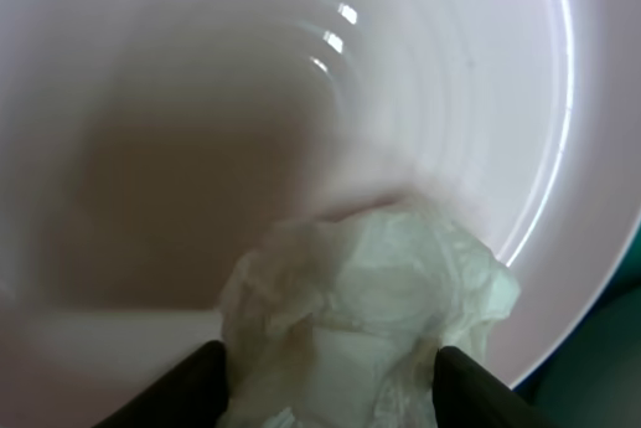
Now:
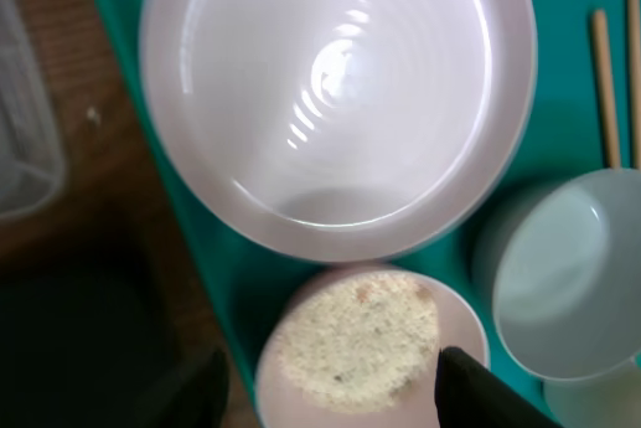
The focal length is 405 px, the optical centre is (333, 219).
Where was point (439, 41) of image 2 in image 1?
[462, 35]
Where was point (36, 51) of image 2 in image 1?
out of view
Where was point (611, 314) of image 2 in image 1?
out of view
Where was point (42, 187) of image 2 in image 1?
out of view
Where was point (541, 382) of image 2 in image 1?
out of view
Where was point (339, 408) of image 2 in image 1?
out of view
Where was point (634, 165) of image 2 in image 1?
out of view
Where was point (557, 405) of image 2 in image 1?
out of view
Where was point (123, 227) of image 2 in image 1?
out of view
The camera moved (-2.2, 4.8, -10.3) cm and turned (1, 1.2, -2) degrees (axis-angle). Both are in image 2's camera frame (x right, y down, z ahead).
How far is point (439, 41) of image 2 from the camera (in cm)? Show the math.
Match in image 1: (462, 35)
Lens distortion: small
With the camera's turn undone = (462, 35) rotated by (-1, -1.2, 2) degrees = (458, 49)
Disparity in x = 458 - 439 = 19 px
Pixels from centre = 458 - 333 = 125 px
Depth = (focal length * move right - pixels from centre * move ahead) / disparity = (405 * (-2.2) - 125 * (-10.3)) / 19 = (-891 - (-1287.5)) / 19 = 396.5 / 19 = 20.9 cm
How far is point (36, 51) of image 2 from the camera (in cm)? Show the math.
Match in image 1: out of view, so can't triangulate
Estimated depth: about 18.2 cm
